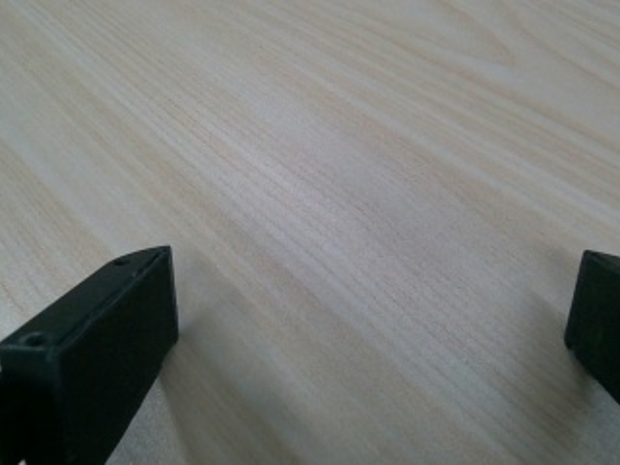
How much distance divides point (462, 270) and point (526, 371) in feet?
0.089

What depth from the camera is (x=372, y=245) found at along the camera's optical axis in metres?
0.109

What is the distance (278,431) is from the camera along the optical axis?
9.0cm

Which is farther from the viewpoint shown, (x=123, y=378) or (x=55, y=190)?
(x=55, y=190)

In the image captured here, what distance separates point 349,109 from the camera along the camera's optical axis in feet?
0.429

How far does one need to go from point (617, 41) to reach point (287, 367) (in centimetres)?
15.5

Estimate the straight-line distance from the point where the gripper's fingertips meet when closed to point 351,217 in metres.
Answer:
0.011

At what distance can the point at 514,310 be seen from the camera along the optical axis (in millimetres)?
100

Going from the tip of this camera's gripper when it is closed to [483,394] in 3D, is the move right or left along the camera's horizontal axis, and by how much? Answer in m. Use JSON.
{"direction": "right", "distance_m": 0.025}

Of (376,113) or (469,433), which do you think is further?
(376,113)

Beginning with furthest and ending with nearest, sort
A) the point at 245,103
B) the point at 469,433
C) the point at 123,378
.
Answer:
1. the point at 245,103
2. the point at 469,433
3. the point at 123,378

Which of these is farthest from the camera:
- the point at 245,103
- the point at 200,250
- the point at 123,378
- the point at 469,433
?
the point at 245,103

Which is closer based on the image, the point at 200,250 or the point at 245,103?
the point at 200,250

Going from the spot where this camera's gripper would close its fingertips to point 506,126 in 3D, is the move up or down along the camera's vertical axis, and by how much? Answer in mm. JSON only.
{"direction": "up", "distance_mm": 39}

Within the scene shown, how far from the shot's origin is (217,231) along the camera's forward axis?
0.113m

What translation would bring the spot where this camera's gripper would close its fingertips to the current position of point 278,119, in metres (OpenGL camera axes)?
(-0.024, 0.041, -0.018)

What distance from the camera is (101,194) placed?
4.72 inches

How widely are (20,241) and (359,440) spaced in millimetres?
100

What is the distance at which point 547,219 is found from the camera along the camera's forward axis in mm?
111

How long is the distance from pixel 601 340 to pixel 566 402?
0.081ft

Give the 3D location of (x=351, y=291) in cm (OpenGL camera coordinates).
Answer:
(1.0, -1.5, -10.4)

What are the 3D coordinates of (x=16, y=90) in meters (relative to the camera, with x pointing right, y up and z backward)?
(-0.095, 0.046, -0.140)

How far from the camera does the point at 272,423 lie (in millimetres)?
91

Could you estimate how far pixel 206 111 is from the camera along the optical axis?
0.435 ft

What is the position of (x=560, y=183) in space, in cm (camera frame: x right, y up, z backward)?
(7.1, 1.4, -11.6)

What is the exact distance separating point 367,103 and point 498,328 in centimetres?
7.7

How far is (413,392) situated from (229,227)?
6.1 cm
